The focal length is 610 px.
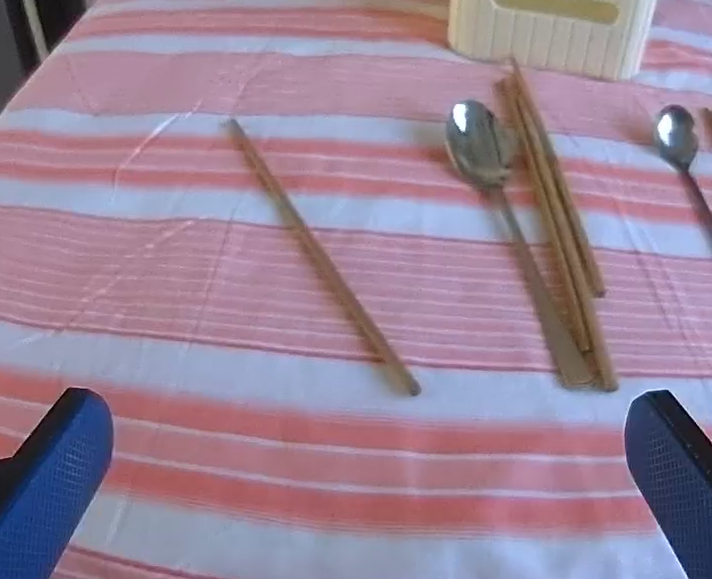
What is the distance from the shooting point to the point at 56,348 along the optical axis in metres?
0.279

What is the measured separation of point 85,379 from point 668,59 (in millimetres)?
507

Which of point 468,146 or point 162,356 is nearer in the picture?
point 162,356

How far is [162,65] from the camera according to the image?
449 millimetres

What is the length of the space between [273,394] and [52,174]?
0.745ft

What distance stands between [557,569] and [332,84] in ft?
1.144

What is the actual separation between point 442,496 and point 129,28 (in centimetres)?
47.4

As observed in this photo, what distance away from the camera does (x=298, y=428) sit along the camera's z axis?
25.6cm

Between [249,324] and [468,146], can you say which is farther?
[468,146]

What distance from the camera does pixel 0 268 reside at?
31.2 cm

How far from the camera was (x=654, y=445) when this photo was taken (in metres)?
0.099

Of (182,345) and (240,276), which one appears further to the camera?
(240,276)

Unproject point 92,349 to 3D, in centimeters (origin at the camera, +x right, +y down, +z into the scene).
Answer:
(-12.8, 3.2, 27.9)

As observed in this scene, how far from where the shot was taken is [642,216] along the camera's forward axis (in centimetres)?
33.9

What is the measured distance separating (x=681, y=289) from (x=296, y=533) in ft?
0.768

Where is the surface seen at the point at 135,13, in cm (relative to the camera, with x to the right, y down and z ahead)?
(-21.3, -25.7, 51.2)

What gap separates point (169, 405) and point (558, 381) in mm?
175

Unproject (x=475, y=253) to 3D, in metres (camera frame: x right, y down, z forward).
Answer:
(0.064, -0.019, 0.323)

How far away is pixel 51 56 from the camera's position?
0.475 meters

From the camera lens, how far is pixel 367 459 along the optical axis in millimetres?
247

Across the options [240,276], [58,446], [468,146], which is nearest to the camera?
[58,446]

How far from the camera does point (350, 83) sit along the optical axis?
0.428 metres

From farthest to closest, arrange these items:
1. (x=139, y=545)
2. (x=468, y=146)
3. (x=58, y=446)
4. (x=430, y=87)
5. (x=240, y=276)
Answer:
(x=430, y=87) → (x=468, y=146) → (x=240, y=276) → (x=139, y=545) → (x=58, y=446)
